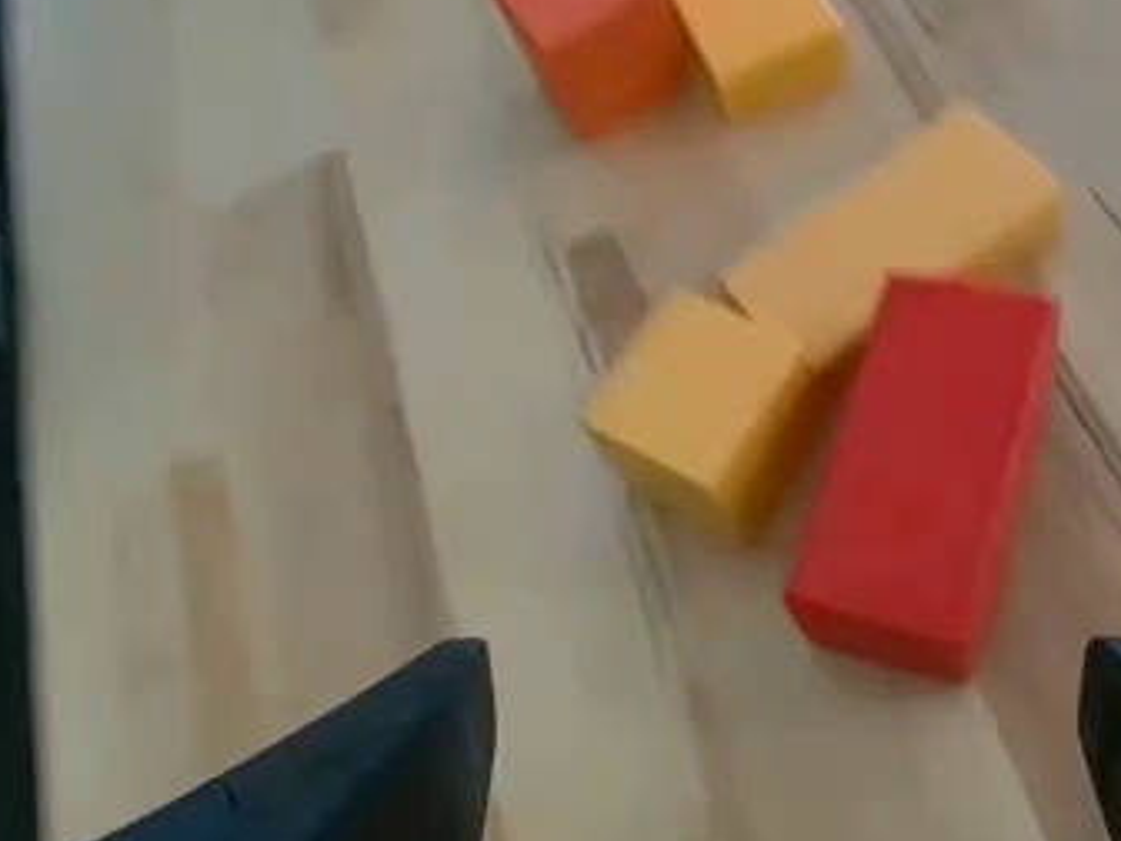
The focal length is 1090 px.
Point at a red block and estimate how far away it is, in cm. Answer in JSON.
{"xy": [925, 468], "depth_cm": 17.0}
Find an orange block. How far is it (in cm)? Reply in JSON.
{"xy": [588, 18], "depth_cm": 22.4}
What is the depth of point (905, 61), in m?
0.24
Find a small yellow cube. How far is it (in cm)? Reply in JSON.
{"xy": [702, 412], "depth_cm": 18.4}
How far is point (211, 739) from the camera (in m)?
0.22
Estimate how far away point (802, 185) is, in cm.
23.1
